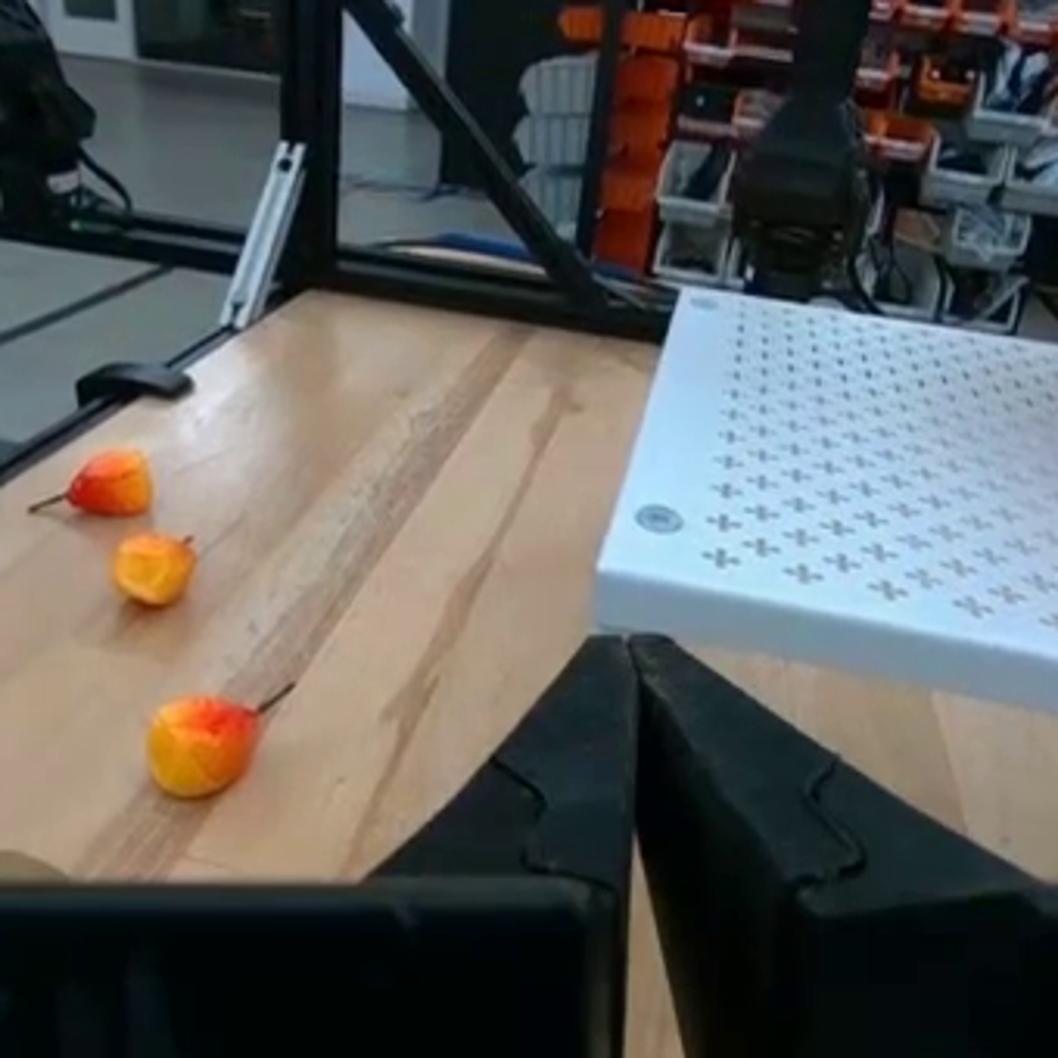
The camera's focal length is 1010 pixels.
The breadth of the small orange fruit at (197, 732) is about 3 cm.
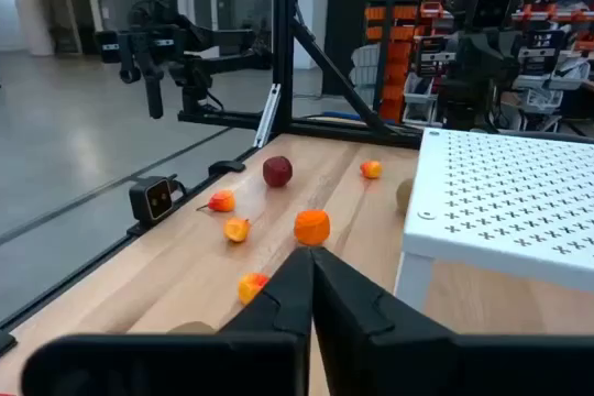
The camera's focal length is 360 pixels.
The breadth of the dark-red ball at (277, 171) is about 4 cm.
